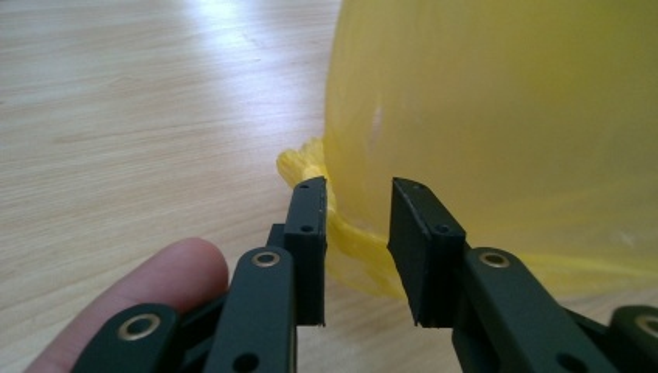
The depth at the surface at (323, 44) is 30.3 centimetres.
Ranking the surface at (618, 185) and the surface at (312, 199) by depth, the farther comes out as the surface at (618, 185).
The Euclidean distance from the surface at (394, 229) to the surface at (618, 185) measures 17.7 centimetres.
The depth of the surface at (394, 229) is 10.4 centimetres.
The depth at the surface at (467, 193) is 19.6 centimetres.
The surface at (149, 176) sits 18.4 centimetres from the camera.
The photo places the surface at (36, 39) at a depth of 28.0 centimetres.
